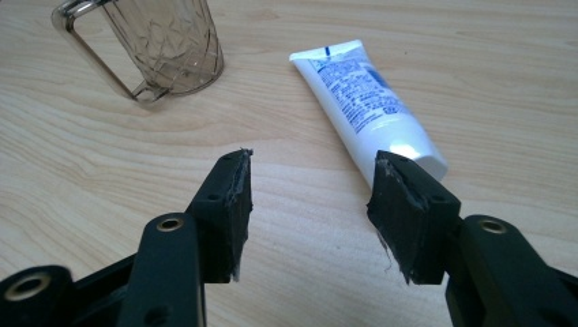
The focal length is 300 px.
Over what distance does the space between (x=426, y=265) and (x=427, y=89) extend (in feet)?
0.570

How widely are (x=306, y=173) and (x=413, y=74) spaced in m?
0.122

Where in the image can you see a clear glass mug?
(160, 48)

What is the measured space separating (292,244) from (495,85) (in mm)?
182

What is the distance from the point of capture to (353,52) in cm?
22.7

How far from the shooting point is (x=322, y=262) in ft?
0.492

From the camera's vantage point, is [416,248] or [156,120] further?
[156,120]

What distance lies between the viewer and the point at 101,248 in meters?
0.172

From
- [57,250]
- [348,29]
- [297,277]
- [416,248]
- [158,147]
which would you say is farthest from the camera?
[348,29]

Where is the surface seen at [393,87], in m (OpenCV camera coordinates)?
(0.078, -0.056, 0.221)

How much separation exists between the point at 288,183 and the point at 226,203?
0.360ft

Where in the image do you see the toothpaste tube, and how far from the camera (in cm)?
(364,96), 16.7 cm

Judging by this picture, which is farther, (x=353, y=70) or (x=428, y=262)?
(x=353, y=70)

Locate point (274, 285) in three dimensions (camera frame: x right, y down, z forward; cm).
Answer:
(-0.7, 6.1, 14.6)

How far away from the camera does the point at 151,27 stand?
0.671ft

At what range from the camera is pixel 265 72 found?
256 millimetres

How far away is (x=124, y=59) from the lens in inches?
12.07

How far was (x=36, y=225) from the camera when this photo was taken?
0.623 ft

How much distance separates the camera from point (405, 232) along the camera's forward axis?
8.1cm
